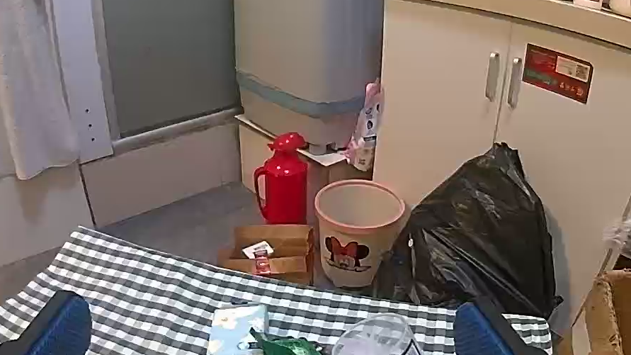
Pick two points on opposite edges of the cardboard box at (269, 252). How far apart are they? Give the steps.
True size: about 20.0 cm
Opposite edges: (223, 249), (313, 255)
Size in the image = sqrt((313 - 223)^2 + (255 - 249)^2) = 90 px
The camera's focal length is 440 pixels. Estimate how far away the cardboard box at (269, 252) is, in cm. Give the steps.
Depth = focal length * true size / size in the image = 440 * 20.0 / 90 = 97.8 cm
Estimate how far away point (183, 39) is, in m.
1.36
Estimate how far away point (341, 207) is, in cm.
118.0
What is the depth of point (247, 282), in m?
0.47
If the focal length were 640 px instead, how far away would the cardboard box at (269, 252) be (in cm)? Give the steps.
Depth = focal length * true size / size in the image = 640 * 20.0 / 90 = 142.2 cm
